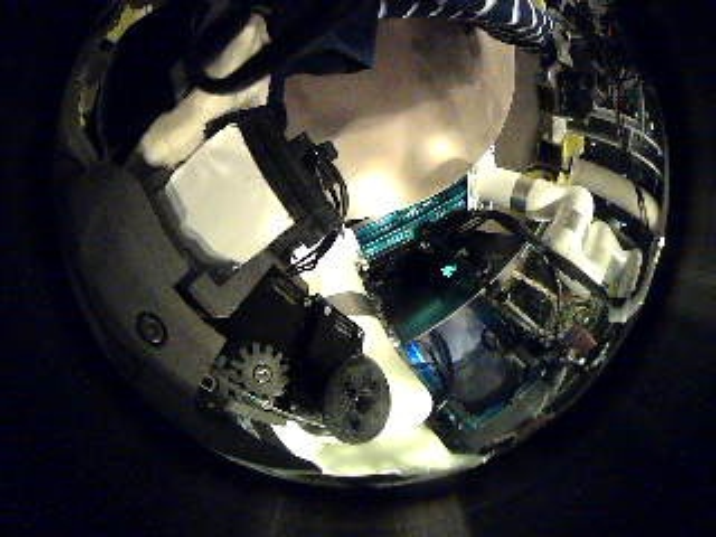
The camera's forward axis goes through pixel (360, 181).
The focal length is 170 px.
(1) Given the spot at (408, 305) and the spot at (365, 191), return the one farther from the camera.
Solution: the spot at (408, 305)
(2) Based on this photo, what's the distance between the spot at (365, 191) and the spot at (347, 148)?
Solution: about 6.9 cm
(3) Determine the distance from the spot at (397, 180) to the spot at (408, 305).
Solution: about 27.4 cm
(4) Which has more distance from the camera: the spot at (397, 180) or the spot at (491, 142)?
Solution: the spot at (491, 142)
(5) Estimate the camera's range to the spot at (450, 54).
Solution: about 23.4 cm
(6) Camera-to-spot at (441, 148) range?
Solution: about 27.7 cm
